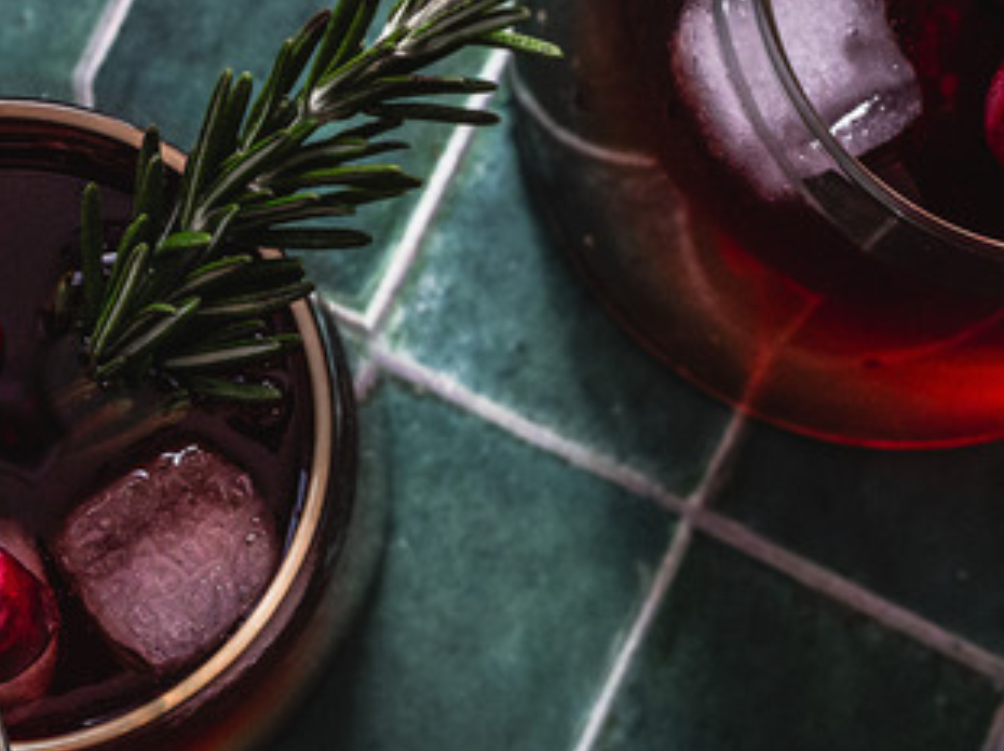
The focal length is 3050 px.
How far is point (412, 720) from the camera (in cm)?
42.5
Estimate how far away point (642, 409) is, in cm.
42.9
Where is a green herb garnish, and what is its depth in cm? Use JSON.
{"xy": [351, 101], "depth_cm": 33.4}
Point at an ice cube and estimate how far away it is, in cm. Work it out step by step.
Position in the image: (817, 56)
Endpoints: (704, 134), (885, 8)
Span in pixels = √((885 − 704)² + (134 − 8)²) = 221 px
Actual span ≈ 2.5 cm
Distance = focal length × actual span / span in pixels = 3050 × 2.5 / 221 = 34.5 cm
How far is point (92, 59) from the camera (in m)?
0.426
